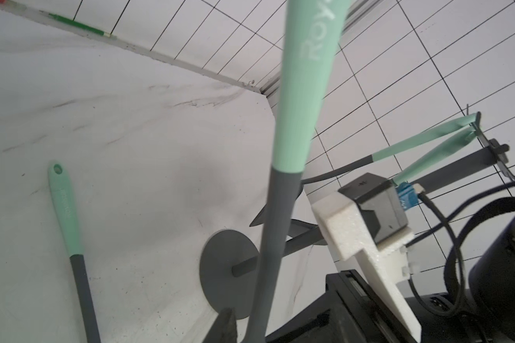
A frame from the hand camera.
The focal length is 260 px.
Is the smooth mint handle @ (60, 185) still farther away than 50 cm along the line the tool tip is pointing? nope
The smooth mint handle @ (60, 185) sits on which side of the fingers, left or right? left
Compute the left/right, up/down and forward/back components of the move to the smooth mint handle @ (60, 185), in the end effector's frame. 25.8 cm left / 6.8 cm down / 20.4 cm forward
